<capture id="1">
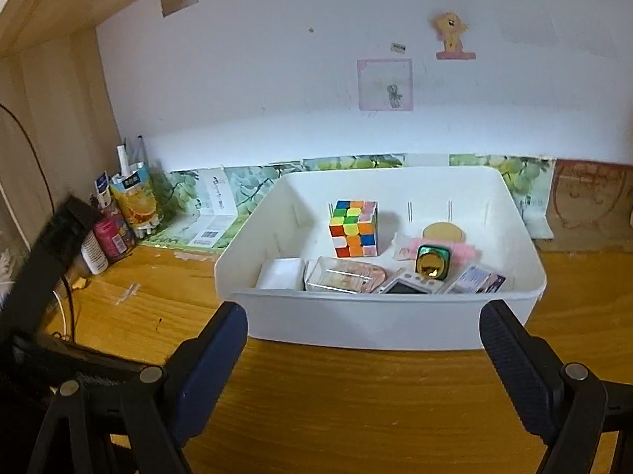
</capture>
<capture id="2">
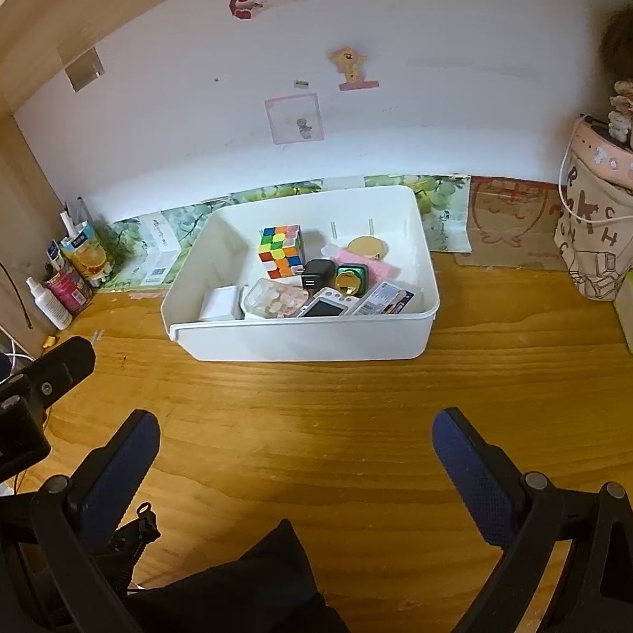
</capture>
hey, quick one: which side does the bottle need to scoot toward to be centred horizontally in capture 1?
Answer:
Left
